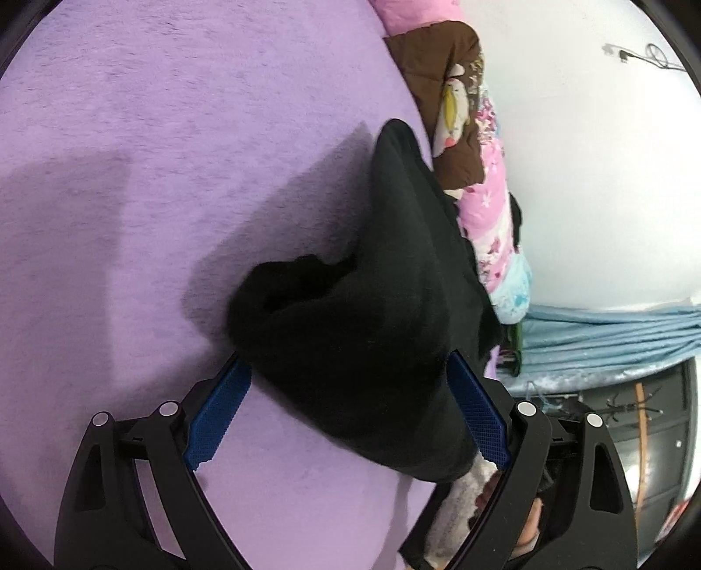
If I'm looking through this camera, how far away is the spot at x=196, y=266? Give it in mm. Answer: 107 millimetres
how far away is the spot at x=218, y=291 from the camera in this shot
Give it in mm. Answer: 117 millimetres
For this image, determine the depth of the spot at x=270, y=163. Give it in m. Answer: 0.147 metres
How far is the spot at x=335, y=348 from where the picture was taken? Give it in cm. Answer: 11.0 centimetres
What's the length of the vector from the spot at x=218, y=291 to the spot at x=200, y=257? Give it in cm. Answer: 1.9 centimetres
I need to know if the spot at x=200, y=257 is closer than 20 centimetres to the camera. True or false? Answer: true
